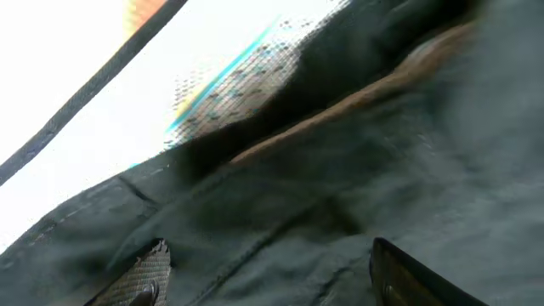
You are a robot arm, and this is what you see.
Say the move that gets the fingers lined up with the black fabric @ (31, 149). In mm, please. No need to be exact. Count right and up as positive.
[-67, 40]
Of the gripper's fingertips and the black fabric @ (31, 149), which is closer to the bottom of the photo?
the gripper's fingertips
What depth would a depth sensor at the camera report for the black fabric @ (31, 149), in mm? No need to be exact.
76
